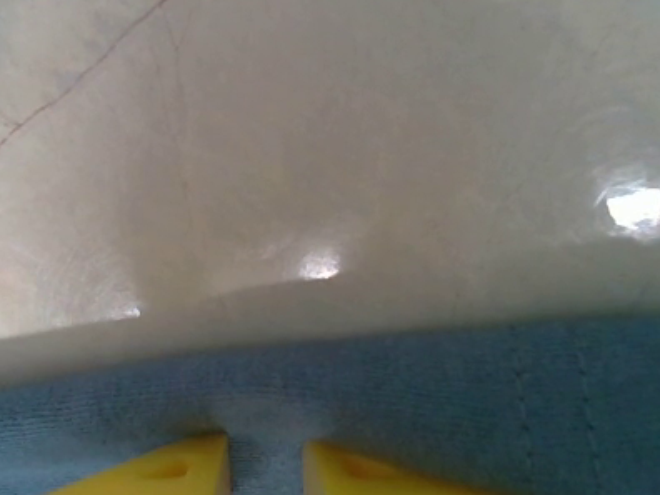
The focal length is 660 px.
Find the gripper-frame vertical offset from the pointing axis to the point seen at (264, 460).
0.8 cm up.
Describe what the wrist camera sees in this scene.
A glossy beige surface with fine cracks or veins and a few bright reflections fills most of the view. A blue-grey fabric with visible stitching lies across the lower part. Two yellow gripper fingers reach in from the bottom edge.
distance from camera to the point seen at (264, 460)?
Around 8.4 cm.
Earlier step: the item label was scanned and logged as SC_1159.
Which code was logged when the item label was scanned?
The label was logged as SC_1159.
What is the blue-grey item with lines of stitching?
A piece of fabric
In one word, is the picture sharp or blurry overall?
Blurry
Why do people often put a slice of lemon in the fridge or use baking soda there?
They do it to help reduce unpleasant smells.
